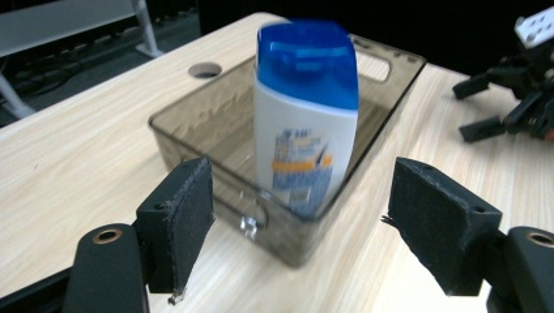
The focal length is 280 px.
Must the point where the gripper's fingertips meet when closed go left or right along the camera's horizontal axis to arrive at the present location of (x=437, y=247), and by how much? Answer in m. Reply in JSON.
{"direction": "right", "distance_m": 0.034}

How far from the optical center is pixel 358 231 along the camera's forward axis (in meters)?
0.251

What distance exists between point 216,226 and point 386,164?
19.0 cm

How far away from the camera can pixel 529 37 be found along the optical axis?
0.906 feet

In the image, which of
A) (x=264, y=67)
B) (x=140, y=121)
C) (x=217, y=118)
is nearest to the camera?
(x=264, y=67)

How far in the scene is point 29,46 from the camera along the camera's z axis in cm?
132.8

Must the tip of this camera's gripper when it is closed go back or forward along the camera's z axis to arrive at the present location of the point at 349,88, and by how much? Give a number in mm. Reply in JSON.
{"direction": "forward", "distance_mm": 21}

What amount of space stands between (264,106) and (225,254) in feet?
0.463

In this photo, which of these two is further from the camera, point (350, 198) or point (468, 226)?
point (350, 198)

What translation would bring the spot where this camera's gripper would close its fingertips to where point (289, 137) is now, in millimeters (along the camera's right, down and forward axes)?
(-3, -17, 33)

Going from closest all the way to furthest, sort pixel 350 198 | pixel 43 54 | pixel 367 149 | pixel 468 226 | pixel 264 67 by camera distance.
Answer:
pixel 468 226 < pixel 264 67 < pixel 367 149 < pixel 350 198 < pixel 43 54

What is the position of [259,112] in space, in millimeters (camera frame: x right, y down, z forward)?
(-9, -23, 147)

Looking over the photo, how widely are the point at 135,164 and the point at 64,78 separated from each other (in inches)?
65.37

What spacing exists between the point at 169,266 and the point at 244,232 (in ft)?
0.570

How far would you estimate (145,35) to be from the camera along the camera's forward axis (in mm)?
1595

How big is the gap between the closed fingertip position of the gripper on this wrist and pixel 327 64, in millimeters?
50

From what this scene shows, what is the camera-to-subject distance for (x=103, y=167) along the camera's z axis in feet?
0.932

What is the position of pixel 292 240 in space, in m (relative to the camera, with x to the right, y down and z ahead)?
(0.010, 0.058, 0.196)

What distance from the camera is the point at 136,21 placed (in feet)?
6.288

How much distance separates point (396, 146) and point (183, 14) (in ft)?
7.412

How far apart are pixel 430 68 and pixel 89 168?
50.3cm

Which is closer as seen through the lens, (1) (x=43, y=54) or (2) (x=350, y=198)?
(2) (x=350, y=198)

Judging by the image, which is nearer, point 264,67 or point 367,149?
point 264,67

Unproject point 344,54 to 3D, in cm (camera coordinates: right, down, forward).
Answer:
(2.9, -4.5, 12.3)

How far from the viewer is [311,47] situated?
121mm

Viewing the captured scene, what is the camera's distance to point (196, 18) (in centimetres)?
210.0

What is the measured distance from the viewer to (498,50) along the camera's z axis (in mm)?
732
